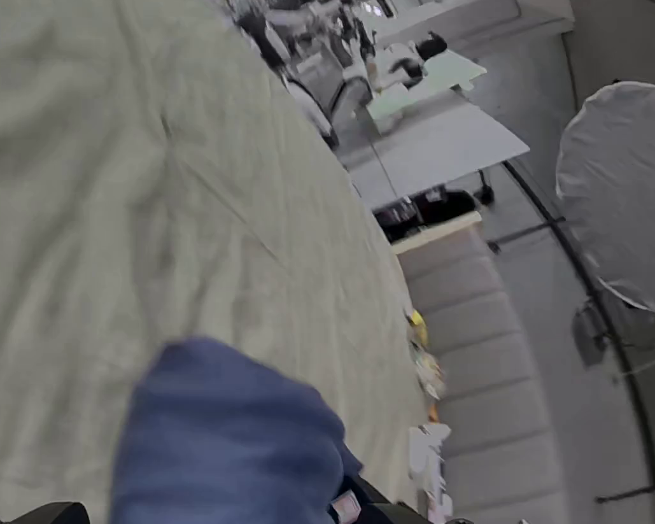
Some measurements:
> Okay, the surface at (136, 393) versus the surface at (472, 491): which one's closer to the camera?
The surface at (136, 393)
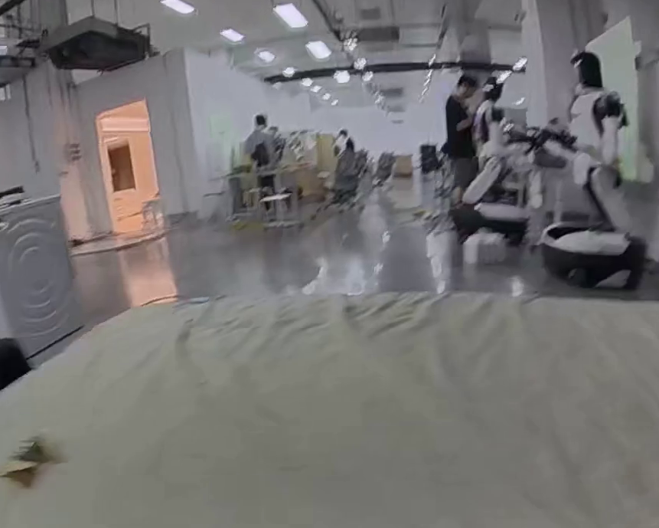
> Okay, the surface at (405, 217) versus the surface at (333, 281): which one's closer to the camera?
The surface at (333, 281)
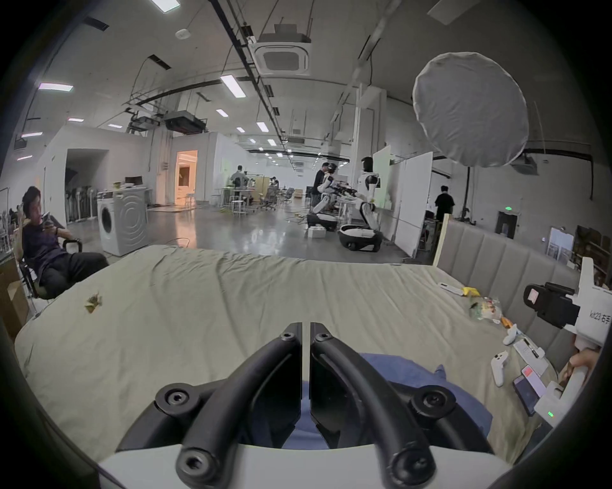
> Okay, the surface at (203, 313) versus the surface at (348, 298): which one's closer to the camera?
The surface at (203, 313)
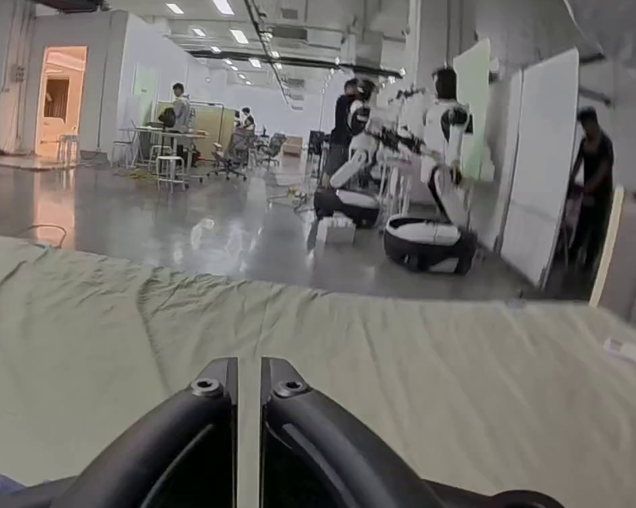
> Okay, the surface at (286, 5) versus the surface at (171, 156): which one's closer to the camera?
The surface at (171, 156)
